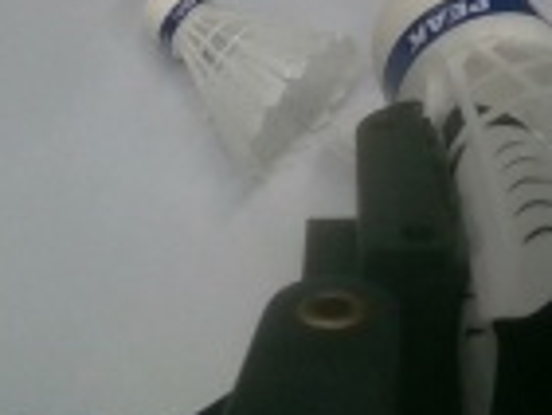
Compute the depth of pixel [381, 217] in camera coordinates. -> Depth: 3.4 in.
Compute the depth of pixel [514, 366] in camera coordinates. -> Depth: 3.0 in.
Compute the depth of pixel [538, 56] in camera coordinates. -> Depth: 5.4 in.
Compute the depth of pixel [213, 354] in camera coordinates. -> Depth: 12.2 in.
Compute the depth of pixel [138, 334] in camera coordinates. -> Depth: 12.0 in.
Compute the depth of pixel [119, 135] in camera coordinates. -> Depth: 12.7 in.
